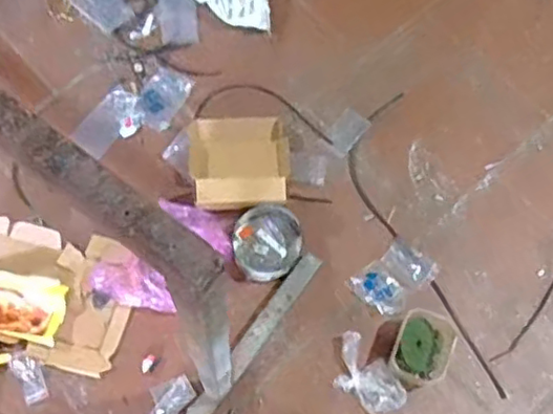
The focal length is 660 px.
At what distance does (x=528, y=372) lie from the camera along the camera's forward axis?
52.27 inches

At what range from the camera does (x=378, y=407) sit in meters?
1.273

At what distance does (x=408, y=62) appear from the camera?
1.601 metres

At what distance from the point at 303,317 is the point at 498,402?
420 mm

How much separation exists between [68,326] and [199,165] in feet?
1.459

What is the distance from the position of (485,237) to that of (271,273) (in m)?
0.470

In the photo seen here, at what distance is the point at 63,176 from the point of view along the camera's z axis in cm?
54.1

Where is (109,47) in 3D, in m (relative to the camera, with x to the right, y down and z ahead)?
(-0.394, -0.374, 1.572)

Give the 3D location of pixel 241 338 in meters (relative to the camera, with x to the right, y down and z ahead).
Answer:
(-0.071, 0.265, 1.320)

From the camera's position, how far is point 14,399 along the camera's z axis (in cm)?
125.2

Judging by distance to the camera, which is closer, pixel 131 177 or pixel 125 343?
pixel 125 343

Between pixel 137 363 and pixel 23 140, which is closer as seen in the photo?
pixel 23 140

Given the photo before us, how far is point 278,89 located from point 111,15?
0.438 meters

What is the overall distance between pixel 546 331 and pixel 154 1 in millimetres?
1153

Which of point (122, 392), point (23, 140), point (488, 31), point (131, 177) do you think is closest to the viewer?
point (23, 140)

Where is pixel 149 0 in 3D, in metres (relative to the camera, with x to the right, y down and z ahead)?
(-0.306, -0.493, 1.610)

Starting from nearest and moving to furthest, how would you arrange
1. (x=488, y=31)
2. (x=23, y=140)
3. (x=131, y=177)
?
(x=23, y=140) → (x=131, y=177) → (x=488, y=31)

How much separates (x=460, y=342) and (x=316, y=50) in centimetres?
74.1

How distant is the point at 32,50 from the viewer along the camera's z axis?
5.103ft

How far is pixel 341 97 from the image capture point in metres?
1.572

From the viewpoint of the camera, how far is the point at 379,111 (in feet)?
5.111

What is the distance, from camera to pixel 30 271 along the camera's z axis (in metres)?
1.319

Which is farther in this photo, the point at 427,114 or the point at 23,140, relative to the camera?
the point at 427,114
